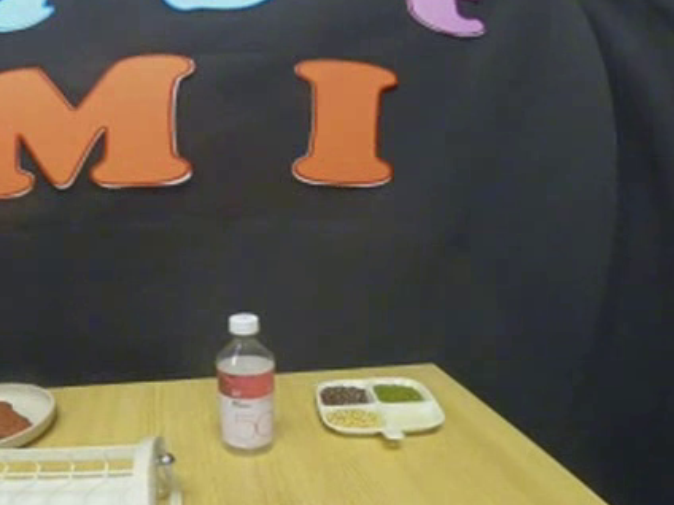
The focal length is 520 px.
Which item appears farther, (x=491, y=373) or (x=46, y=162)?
(x=491, y=373)

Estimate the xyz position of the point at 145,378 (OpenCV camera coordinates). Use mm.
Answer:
(-317, 231, 794)

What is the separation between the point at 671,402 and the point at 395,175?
26.01 inches

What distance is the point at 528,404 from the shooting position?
3.181 ft

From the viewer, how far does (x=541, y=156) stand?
3.015 ft

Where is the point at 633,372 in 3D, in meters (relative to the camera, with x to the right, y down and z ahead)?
(0.568, 0.210, 0.851)

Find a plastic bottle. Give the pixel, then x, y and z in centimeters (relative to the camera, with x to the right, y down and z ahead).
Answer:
(245, 386), at (-9.4, 15.8, 51.4)

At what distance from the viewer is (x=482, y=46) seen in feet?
2.88

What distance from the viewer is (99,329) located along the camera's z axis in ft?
2.54

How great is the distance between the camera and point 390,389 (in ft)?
2.32

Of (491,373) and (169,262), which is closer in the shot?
(169,262)

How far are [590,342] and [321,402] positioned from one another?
622mm

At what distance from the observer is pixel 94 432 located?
560mm

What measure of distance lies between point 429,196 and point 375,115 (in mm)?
179

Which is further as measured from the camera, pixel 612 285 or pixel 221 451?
pixel 612 285

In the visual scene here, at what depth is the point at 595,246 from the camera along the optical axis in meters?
0.96

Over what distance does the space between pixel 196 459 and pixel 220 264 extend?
38.4cm

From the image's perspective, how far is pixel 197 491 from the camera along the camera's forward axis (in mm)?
448
